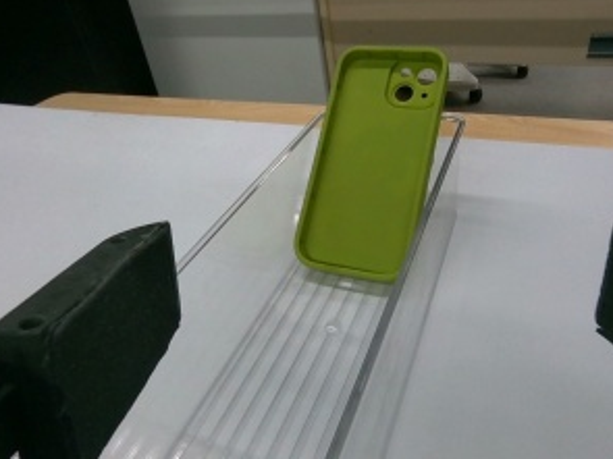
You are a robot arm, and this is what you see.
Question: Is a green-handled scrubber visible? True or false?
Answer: false

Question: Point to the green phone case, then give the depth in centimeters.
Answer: [372, 160], 29.3 cm

